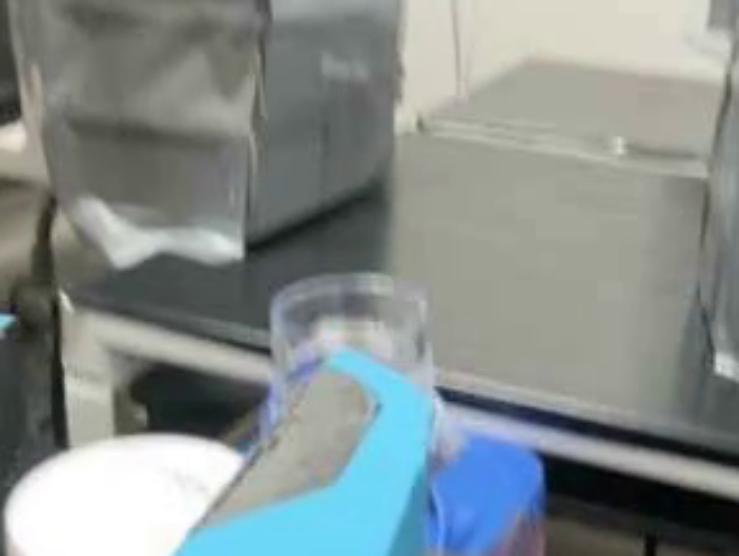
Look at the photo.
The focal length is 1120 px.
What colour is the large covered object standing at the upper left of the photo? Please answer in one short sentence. The large covered object is grey.
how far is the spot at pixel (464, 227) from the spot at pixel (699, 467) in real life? Best guess: 16.7cm.
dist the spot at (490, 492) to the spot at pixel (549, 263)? About 13.5cm apart.
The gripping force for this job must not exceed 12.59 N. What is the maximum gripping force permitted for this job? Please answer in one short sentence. The maximum permitted gripping force is 12.59 N.
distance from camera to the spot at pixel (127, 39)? I'd say 36.6cm.
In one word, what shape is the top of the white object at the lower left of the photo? Round
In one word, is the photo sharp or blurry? Blurry
